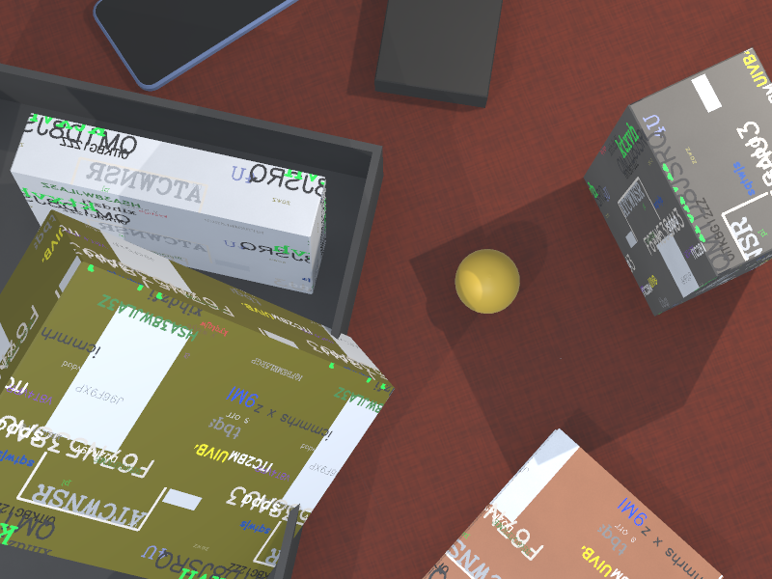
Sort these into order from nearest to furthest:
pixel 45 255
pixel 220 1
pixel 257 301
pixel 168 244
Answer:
pixel 45 255, pixel 257 301, pixel 168 244, pixel 220 1

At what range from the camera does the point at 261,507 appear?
2.364 ft

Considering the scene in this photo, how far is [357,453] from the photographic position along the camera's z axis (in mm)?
811

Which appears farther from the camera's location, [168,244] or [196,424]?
[168,244]

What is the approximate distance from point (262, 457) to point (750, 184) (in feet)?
0.961

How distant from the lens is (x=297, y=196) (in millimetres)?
733

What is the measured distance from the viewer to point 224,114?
766mm

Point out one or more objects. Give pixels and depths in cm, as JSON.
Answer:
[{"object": "ball", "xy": [487, 281], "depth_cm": 78.6}]

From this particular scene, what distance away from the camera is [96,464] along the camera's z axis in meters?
0.656

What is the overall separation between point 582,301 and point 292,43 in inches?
9.85

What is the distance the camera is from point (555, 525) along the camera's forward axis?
78.5cm

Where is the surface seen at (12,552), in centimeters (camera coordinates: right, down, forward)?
(-22.9, 16.1, 80.0)

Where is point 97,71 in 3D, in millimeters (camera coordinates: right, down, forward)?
(-187, -141, 848)

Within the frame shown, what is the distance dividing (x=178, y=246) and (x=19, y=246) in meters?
0.115

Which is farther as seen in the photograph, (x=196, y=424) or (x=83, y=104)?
(x=83, y=104)

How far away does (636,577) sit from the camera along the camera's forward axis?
2.560 feet

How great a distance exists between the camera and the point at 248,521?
28.40 inches

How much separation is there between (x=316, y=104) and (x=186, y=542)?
29.7cm
